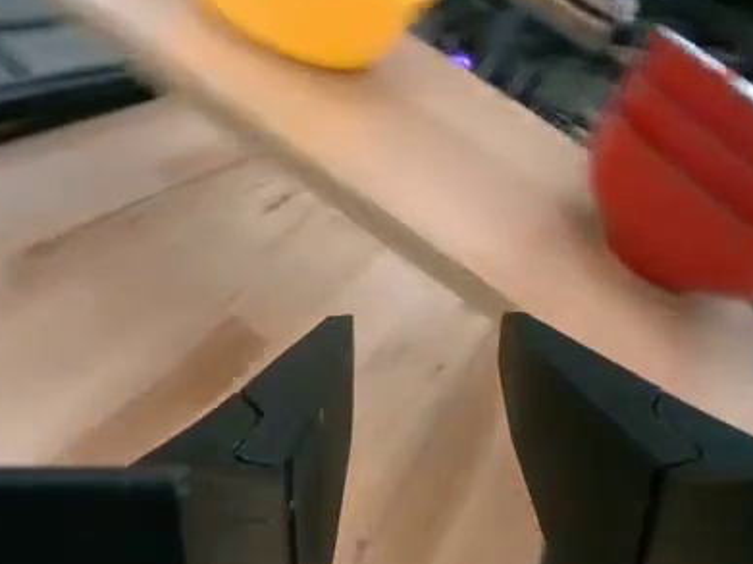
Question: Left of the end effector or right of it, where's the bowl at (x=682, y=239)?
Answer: Right

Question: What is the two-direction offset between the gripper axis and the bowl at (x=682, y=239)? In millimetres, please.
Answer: Right: 106 mm, then down: 26 mm

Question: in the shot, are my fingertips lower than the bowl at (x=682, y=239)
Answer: Yes

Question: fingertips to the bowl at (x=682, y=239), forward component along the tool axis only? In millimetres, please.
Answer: 125 mm

